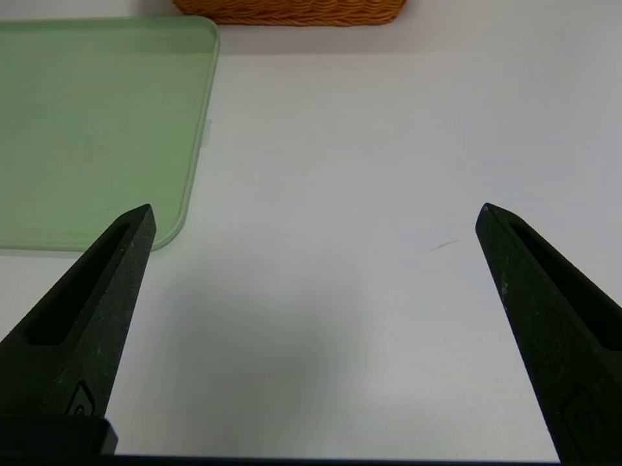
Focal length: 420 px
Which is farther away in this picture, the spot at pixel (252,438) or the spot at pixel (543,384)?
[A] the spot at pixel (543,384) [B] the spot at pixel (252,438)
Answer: [B]
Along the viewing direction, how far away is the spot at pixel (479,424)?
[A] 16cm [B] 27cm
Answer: [B]
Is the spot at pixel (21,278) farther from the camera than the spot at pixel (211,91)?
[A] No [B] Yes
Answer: [A]
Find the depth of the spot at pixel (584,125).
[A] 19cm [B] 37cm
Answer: [B]
